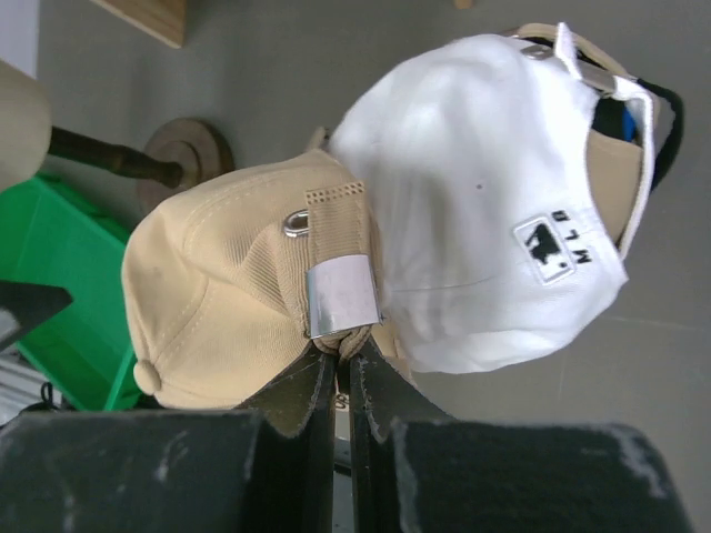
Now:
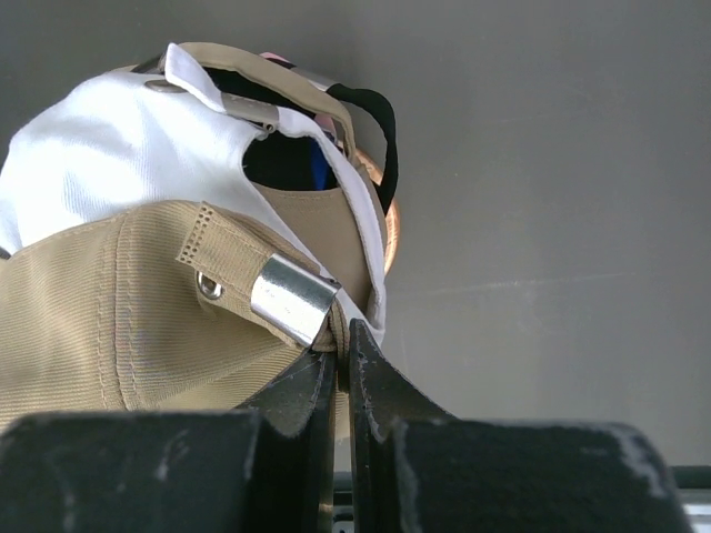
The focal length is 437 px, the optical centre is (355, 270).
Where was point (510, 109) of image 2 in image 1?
out of view
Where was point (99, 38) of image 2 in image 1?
[373, 48]
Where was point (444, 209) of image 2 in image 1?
[644, 242]
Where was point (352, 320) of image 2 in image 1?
moved
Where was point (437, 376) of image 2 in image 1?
[592, 403]
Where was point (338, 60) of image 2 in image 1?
hidden
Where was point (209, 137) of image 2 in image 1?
[569, 80]
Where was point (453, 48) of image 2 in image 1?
[691, 101]
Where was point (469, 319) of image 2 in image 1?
[642, 353]
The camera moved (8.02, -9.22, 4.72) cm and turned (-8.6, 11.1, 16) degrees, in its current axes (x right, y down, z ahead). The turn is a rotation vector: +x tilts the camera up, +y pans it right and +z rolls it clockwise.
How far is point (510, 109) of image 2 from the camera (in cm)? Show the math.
Same point in image 1: out of view, so can't triangulate
Estimated depth ≈ 33.5 cm
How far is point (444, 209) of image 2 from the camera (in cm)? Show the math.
Same point in image 1: (644, 242)
Lens distortion: small
Without the rotation = (644, 242) rotated by (8.6, -11.1, -16) degrees = (517, 119)
Parallax in y = 119 − 209 = -90 px
Pixels from centre = 119 − 270 = -151 px
Depth = (focal length × move down − pixels from centre × move ahead) / parallax = (437 × (-9.22) − (-151) × 4.72) / (-90) = (-4029.14 − (-712.72)) / (-90) = -3316.42 / (-90) = 36.8 cm
